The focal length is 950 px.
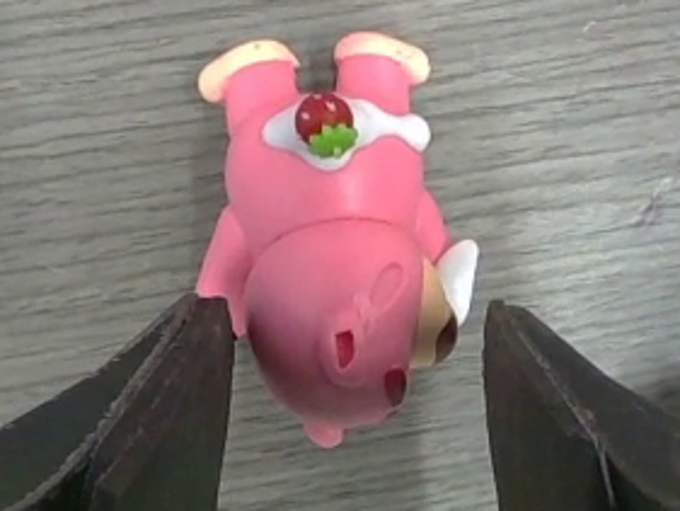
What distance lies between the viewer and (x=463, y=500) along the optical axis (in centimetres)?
17.4

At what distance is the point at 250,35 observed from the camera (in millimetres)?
171

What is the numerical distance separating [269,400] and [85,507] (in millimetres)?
93

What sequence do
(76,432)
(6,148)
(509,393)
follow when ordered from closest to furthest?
(76,432)
(509,393)
(6,148)

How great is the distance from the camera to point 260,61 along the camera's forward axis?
15.8 centimetres

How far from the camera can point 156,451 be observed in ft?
0.334

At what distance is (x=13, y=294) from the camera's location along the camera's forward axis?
0.171 m

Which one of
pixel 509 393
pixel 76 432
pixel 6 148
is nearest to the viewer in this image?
pixel 76 432

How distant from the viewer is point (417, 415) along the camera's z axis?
174 millimetres

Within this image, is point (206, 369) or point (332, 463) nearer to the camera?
point (206, 369)

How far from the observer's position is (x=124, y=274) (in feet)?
0.562

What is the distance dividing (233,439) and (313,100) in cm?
6.7

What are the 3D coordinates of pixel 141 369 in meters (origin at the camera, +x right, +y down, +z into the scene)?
(-0.024, 0.014, 0.116)

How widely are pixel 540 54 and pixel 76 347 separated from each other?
0.326 feet

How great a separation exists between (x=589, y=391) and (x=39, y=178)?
0.354 feet

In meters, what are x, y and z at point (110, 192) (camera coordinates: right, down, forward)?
(-0.041, -0.011, 0.171)

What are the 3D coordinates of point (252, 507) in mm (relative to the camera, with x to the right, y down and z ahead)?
(-16, 45, 173)

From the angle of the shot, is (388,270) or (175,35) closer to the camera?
(388,270)

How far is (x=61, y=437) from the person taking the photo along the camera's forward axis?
0.094 meters

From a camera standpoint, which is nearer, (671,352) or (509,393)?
(509,393)

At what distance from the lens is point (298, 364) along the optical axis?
0.459 feet

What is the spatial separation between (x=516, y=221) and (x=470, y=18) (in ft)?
0.126
